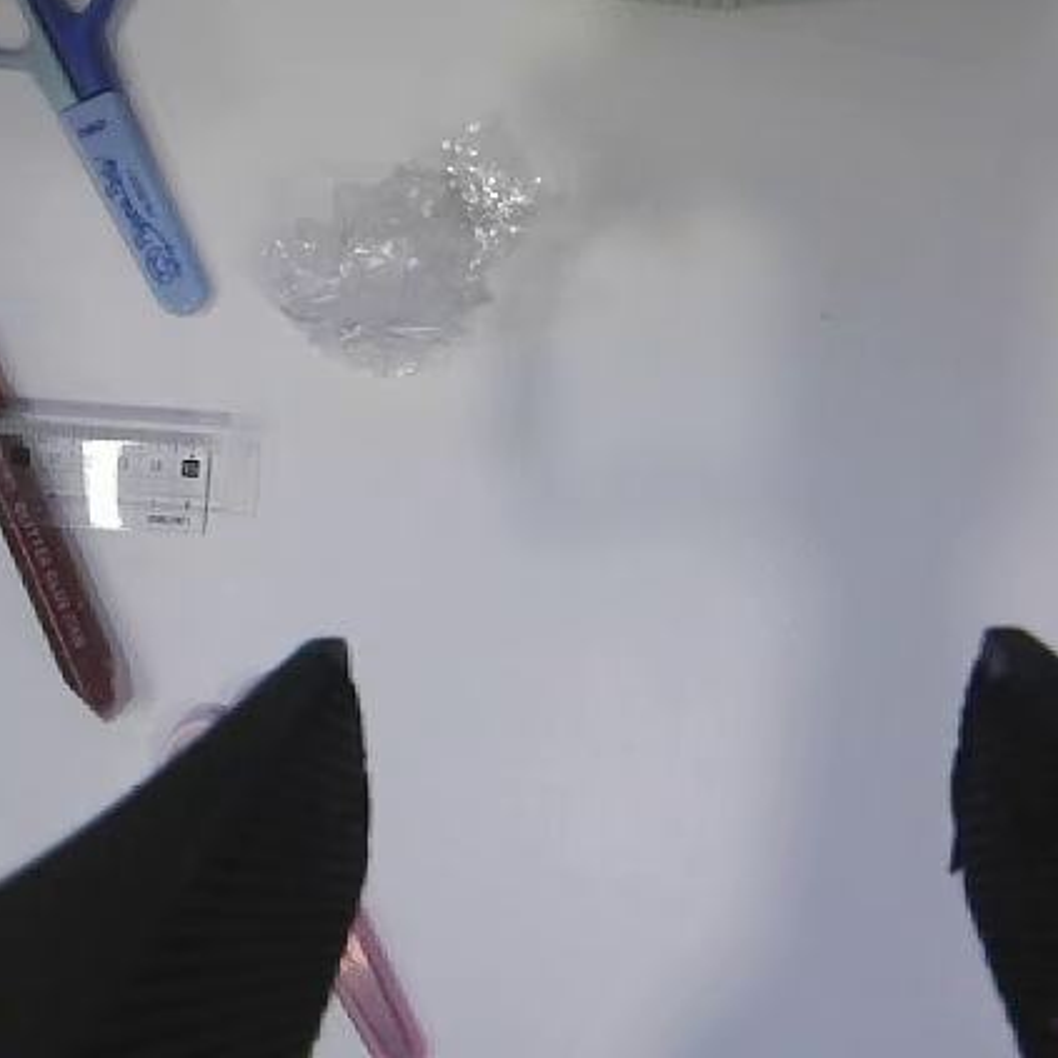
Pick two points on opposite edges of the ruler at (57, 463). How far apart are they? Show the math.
Real size ≈ 3.2 cm
Endpoints: (55, 518), (60, 410)
Size in the image = √((60 − 55)² + (518 − 410)²) = 108 px
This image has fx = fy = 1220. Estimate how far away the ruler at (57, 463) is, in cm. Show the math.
Distance = focal length × real size / size in the image = 1220 × 3.2 / 108 = 36.1 cm
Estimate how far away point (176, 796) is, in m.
0.09
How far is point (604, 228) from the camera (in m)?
0.36
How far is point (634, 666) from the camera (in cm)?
36.2
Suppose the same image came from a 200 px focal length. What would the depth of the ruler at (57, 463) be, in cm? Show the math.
Distance = focal length × real size / size in the image = 200 × 3.2 / 108 = 5.9 cm
